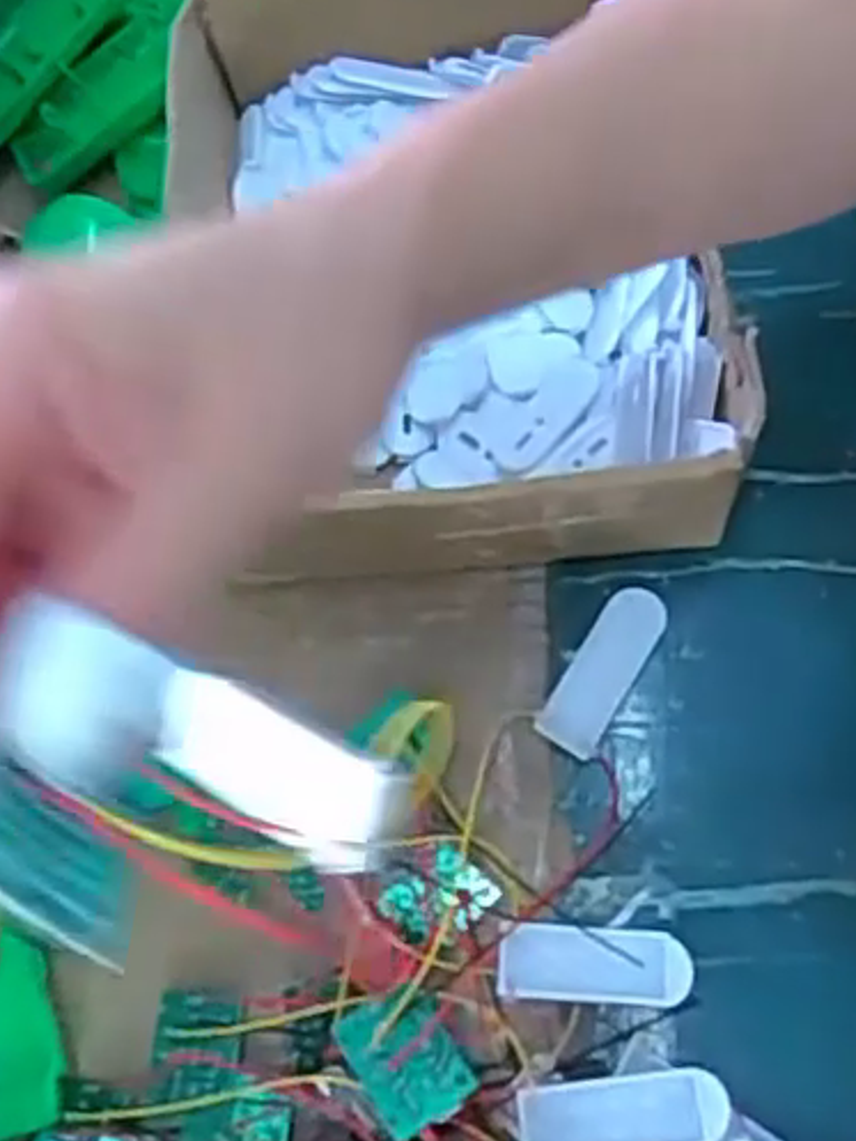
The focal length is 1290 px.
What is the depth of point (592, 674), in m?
0.418
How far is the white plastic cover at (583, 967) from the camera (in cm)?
37.8
